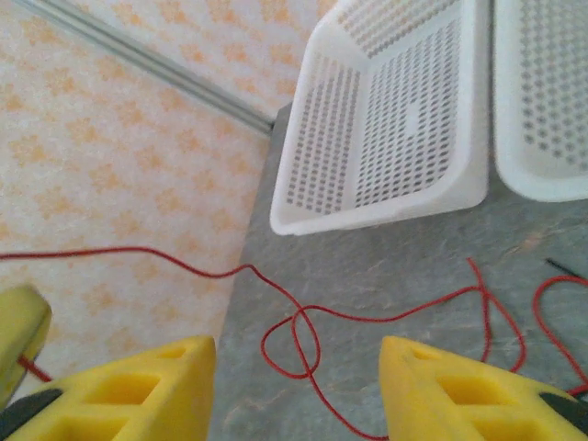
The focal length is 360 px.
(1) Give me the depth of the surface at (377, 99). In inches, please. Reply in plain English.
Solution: The distance between the lens and the surface at (377, 99) is 20.7 in.
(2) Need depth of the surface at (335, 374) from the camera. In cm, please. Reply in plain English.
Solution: The distance from the camera to the surface at (335, 374) is 42.7 cm.
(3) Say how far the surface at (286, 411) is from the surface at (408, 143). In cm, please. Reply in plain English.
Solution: distance from the surface at (286, 411) to the surface at (408, 143) is roughly 38.2 cm
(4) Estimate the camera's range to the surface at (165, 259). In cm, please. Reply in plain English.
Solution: The distance from the camera to the surface at (165, 259) is 72.4 cm.
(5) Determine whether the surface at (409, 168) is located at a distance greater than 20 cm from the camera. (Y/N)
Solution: Y
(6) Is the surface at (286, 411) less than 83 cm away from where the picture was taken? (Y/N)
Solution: Y
